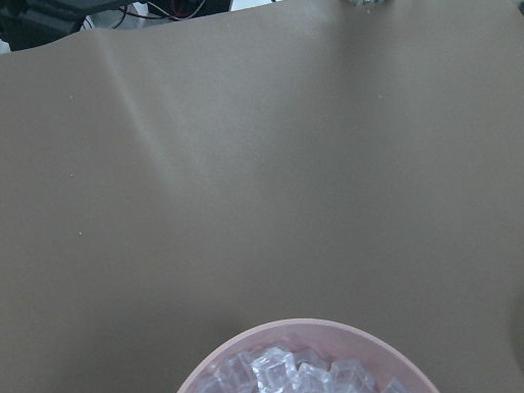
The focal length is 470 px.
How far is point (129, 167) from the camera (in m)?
0.44
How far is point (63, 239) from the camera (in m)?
0.41
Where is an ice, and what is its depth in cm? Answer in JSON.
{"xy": [273, 369], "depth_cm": 31.6}
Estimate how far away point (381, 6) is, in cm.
58.6
